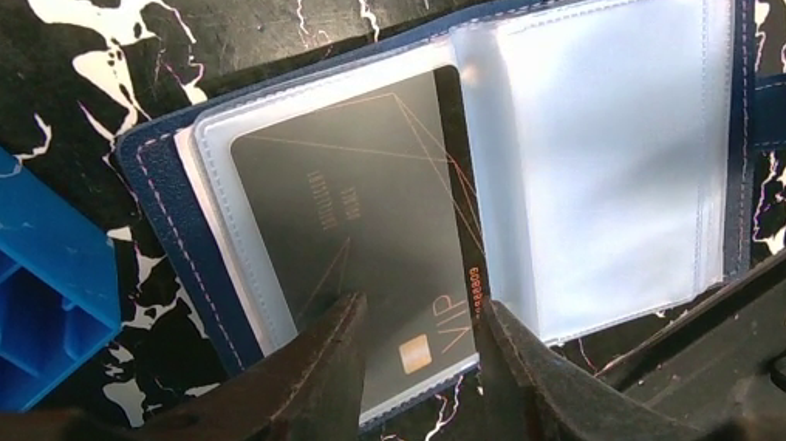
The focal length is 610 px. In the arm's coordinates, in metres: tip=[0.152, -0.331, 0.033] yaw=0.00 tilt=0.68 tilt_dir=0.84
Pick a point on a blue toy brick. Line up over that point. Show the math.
Blue toy brick: pixel (31, 296)
Where the gripper would land: (403, 297)
Gap right in the picture ≈ -0.077 m
Gap up in the picture ≈ 0.025 m
Picture right, in the arm's axes = (cos(yaw), sin(yaw)) = (cos(0.00), sin(0.00)) = (1.000, 0.000)
Picture up, in the arm's axes = (-sin(yaw), cos(yaw)) = (0.000, 1.000)
Move = gap right × picture right + gap up × picture up = -0.077 × (1.000, 0.000) + 0.025 × (0.000, 1.000) = (-0.077, 0.025) m
New position = tip + move = (0.152, -0.331) + (-0.077, 0.025) = (0.075, -0.306) m
Length of the move = √((-0.077)² + 0.025²) = 0.081 m
Already lined up (within 0.02 m)? 0.081 ≥ 0.02, so no
